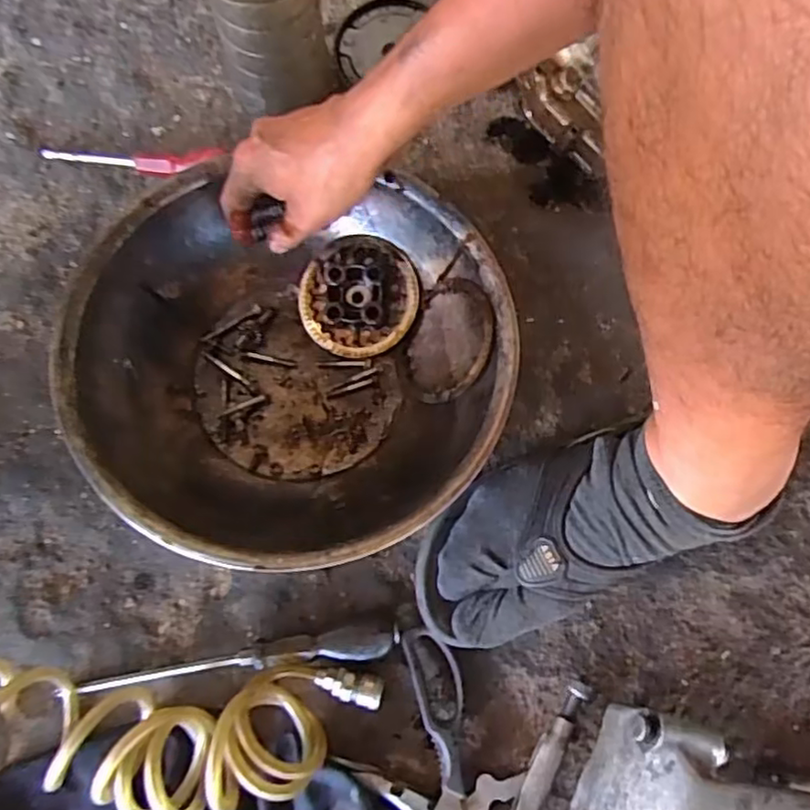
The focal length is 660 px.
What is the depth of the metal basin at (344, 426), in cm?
51.2
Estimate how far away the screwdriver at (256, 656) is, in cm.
47.8
